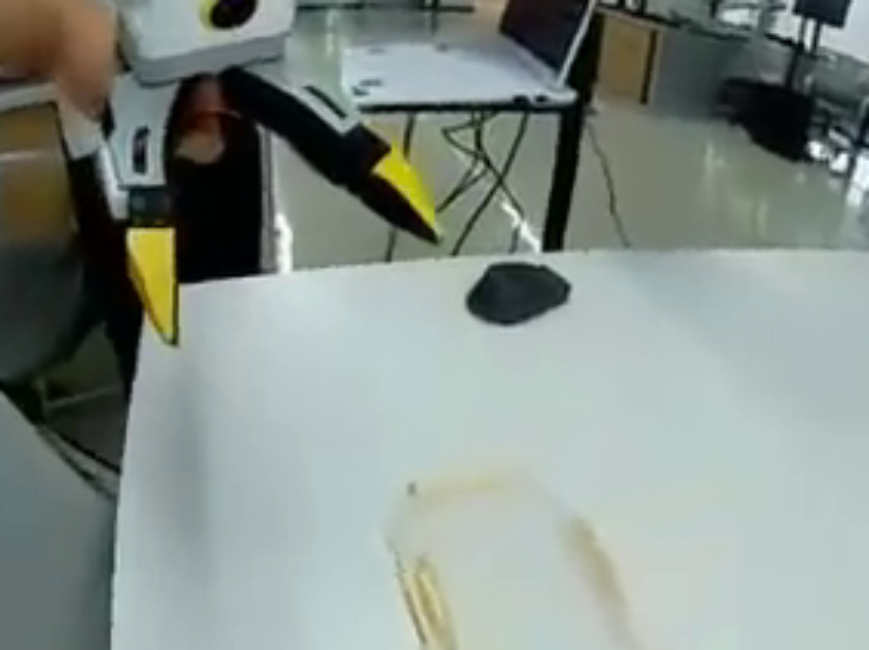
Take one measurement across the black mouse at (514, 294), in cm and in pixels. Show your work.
Real size ~ 9.6 cm
Opposite edges: (466, 294), (568, 294)
Apparent size = 568 - 466 = 102 px
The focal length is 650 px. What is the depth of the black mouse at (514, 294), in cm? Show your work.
Distance from the camera = focal length * real size / apparent size = 650 * 9.6 / 102 = 61.2 cm
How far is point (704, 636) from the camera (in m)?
0.33
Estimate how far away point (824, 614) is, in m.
0.34
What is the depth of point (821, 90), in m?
4.26
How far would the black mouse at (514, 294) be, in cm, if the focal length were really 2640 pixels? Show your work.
Distance from the camera = focal length * real size / apparent size = 2640 * 9.6 / 102 = 248.5 cm
